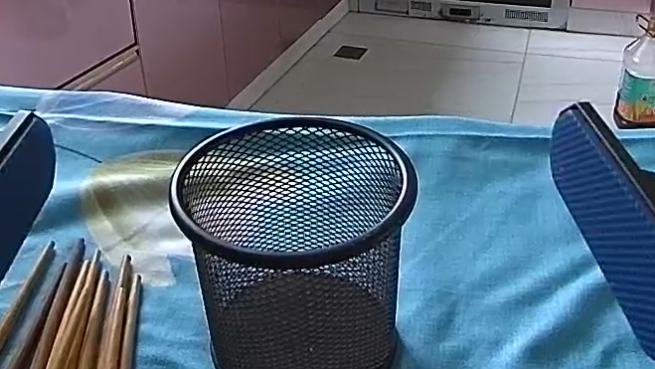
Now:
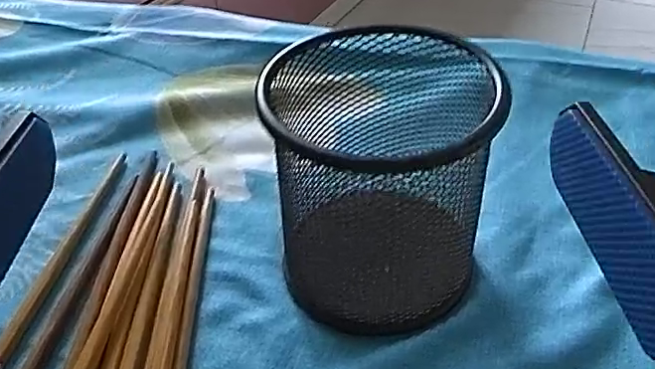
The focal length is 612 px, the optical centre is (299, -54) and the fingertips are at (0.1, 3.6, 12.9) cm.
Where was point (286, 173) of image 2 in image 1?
[205, 268]
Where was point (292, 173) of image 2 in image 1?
[209, 267]
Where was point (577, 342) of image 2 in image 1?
out of view
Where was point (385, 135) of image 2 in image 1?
[297, 229]
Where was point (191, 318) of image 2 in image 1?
out of view
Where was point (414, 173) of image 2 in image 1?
[327, 265]
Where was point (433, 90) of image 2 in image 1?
[343, 179]
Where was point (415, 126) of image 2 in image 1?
[327, 217]
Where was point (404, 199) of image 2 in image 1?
[322, 284]
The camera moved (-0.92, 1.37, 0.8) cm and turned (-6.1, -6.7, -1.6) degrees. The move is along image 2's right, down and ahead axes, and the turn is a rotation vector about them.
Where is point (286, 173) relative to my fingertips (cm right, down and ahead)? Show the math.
Match in image 1: (205, 268)
Lens distortion: too large to triangulate
Depth by eye ≈ 20.3 cm
Right of the camera ≈ -0.4 cm
Down from the camera ≈ 7.9 cm
Offset = (right, down, depth) − fingertips = (-0.4, 7.9, 20.3) − (0.1, 3.6, 12.9) = (-0.5, 4.3, 7.4) cm
Between the fingers? no
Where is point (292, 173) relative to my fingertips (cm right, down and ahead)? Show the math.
Match in image 1: (209, 267)
Lens distortion: too large to triangulate
Depth by eye ≈ 19.6 cm
Right of the camera ≈ -0.2 cm
Down from the camera ≈ 7.6 cm
Offset = (right, down, depth) − fingertips = (-0.2, 7.6, 19.6) − (0.1, 3.6, 12.9) = (-0.3, 4.0, 6.7) cm
Between the fingers? no
